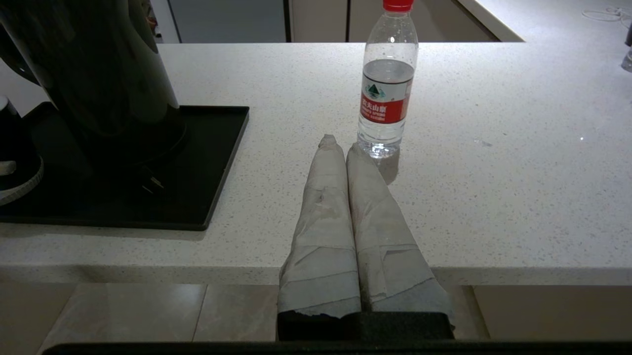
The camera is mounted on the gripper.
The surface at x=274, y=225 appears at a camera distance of 0.37 m.
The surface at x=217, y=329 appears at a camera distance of 1.11 m.
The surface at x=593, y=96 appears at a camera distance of 0.55 m.
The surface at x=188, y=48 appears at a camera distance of 0.70 m.
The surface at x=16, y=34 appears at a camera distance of 0.31 m.
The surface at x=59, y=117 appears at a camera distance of 0.51 m.
